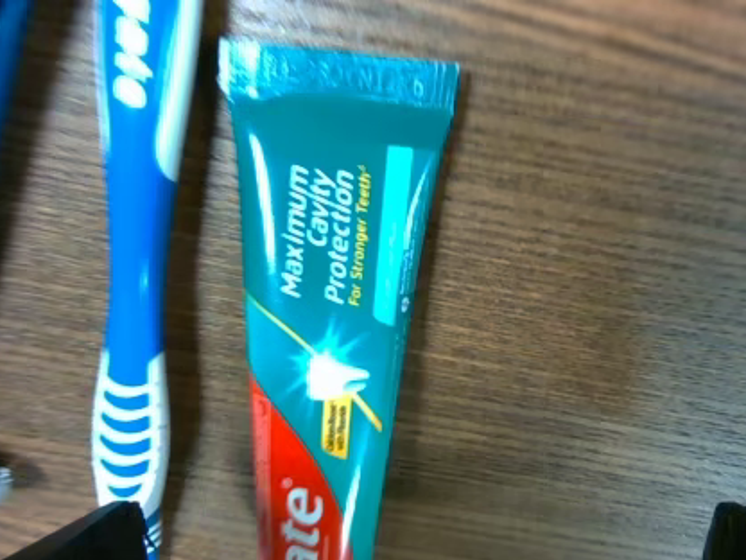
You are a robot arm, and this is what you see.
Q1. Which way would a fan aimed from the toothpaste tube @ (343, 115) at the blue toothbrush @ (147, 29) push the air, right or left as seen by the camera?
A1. left

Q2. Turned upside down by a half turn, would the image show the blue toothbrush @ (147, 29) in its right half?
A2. yes

